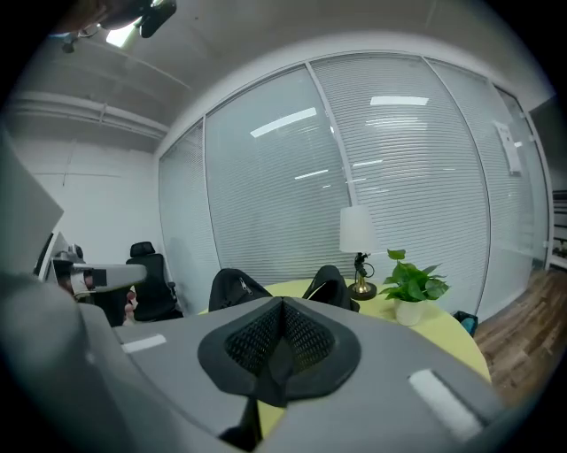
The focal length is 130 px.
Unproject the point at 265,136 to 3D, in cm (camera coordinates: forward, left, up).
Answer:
(86.3, 13.6, 66.0)

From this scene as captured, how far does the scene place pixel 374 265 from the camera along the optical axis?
26.51 inches

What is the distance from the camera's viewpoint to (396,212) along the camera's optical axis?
0.624 metres

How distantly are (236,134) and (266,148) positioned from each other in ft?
1.160

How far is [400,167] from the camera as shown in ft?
1.943

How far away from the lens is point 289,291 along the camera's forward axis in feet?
2.332

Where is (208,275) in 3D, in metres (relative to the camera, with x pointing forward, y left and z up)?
(1.166, 0.737, -0.476)

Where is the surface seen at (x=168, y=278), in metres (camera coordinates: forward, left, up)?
(1.477, 1.629, -0.727)

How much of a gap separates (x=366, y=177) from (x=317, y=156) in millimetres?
317

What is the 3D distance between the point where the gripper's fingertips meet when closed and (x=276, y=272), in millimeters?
841

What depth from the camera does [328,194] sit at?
755 millimetres

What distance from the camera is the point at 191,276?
50.39 inches

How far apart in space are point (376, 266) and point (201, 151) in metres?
1.727

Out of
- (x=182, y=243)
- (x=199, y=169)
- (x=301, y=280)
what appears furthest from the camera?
(x=182, y=243)

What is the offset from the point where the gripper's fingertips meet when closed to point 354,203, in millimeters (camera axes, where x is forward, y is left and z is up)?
(590, -405, 183)

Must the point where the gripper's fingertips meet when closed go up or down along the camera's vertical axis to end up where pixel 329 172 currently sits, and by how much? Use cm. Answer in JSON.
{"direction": "up", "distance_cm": 37.6}

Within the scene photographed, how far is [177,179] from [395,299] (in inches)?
78.43

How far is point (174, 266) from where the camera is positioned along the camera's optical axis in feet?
4.593

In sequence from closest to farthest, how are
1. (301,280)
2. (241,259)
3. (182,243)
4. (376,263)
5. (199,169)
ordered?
(376,263), (301,280), (241,259), (199,169), (182,243)

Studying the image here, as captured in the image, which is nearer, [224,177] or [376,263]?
[376,263]

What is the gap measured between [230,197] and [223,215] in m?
0.158

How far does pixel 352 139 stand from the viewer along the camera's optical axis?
0.671 m

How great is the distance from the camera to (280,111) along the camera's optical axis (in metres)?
0.807

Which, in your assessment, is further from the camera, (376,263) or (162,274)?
(162,274)

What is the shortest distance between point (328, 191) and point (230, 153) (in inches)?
32.69

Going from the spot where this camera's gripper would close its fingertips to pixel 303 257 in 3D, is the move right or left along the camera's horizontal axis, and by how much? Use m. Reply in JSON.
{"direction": "right", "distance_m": 0.130}

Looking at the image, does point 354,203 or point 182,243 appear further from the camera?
point 182,243
